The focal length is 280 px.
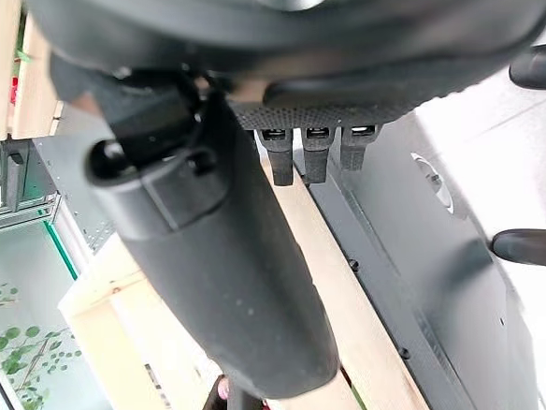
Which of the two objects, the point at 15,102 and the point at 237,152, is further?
the point at 15,102

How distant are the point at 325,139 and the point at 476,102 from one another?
525 mm

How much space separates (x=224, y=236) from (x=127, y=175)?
0.023 m

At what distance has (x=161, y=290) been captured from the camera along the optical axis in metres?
0.068

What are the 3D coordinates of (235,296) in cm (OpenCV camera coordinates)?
(-0.9, 2.2, 6.9)

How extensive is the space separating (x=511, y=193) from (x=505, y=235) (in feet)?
0.264

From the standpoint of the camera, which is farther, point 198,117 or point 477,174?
point 477,174

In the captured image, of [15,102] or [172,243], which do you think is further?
[15,102]

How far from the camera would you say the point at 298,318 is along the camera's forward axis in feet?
0.263

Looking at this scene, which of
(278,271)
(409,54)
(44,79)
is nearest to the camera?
(409,54)

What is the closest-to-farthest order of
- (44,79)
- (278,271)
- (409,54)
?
1. (409,54)
2. (278,271)
3. (44,79)

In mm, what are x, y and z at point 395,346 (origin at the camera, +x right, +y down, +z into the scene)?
(102, 119, 231)

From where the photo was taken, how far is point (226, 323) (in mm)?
72

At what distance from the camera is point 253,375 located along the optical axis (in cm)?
8.2

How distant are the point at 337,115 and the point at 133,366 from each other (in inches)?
22.06

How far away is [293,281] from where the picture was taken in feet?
0.257

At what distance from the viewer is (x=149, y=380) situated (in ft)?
1.584

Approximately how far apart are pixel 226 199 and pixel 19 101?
0.559 m

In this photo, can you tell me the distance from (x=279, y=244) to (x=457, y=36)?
55 millimetres

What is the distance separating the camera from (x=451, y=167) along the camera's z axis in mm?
552

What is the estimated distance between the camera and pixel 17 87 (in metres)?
0.418

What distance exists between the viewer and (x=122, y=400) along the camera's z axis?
17.55 inches

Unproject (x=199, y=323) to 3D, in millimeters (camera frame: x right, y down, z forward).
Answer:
(-19, 30, 71)
